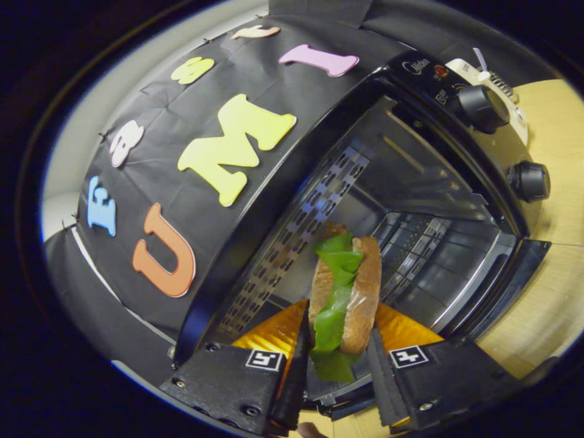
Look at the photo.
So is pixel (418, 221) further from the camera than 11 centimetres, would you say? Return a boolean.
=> True
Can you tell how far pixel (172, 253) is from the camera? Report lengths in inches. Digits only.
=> 22.2
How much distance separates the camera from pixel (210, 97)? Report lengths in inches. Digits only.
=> 22.5
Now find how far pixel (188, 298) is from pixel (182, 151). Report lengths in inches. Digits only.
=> 22.2
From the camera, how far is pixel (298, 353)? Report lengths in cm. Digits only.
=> 6.6
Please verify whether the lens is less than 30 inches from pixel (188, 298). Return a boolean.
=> True
